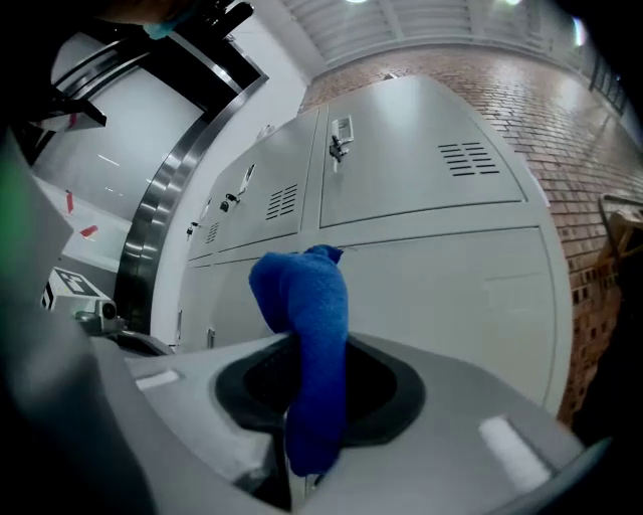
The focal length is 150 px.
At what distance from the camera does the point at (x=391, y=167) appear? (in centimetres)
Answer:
Its depth is about 17.6 centimetres.
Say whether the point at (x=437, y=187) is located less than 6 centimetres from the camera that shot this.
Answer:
No.
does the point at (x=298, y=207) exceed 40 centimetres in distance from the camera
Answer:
No.
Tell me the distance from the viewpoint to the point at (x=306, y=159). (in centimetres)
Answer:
26.8 centimetres or so.
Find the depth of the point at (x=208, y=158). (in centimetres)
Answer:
57.7 centimetres or so.
